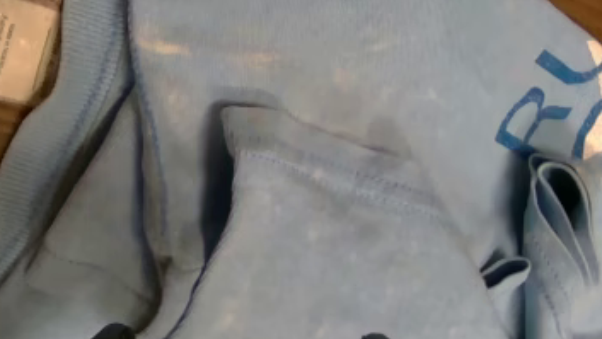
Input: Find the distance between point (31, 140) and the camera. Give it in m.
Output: About 0.143 meters.
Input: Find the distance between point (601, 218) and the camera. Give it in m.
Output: About 0.245 meters.
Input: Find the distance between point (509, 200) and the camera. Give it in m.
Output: About 0.236 meters.
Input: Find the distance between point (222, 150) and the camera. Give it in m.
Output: About 0.153 meters.
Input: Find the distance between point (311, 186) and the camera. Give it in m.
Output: About 0.161 meters.
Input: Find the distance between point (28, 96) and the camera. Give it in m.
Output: About 0.141 meters.
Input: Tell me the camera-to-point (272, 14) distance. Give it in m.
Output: About 0.159 meters.
